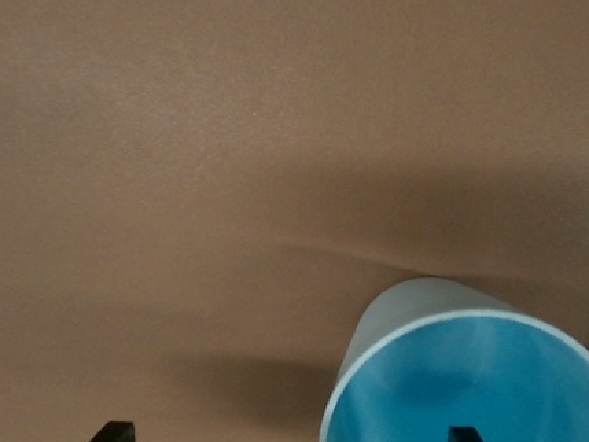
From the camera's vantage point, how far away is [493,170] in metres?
0.199

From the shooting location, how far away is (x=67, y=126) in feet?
0.701

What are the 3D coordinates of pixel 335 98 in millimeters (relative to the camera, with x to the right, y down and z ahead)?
(16, -46, 202)

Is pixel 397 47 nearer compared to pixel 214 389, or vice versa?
pixel 397 47

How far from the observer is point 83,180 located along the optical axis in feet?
0.707

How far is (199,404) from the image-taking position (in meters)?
0.221

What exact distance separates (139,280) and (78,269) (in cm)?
2.5

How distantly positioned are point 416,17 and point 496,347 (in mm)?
129

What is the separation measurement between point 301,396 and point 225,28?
0.484 feet

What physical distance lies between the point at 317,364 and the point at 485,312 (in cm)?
9.3

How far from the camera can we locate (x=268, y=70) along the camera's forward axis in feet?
0.668

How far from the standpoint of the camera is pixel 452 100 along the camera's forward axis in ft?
0.649

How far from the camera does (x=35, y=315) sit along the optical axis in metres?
0.224

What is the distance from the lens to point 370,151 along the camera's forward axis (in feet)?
0.666

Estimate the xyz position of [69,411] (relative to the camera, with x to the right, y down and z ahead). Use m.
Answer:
(-0.096, 0.081, 0.227)

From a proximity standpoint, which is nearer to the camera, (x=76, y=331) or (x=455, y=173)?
(x=455, y=173)

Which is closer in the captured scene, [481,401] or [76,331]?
[481,401]

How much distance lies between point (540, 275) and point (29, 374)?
21.4cm

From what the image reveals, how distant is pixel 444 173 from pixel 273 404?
116mm

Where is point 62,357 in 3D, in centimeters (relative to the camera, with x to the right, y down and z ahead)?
(-9.7, 5.7, 22.5)

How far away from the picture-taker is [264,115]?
206mm
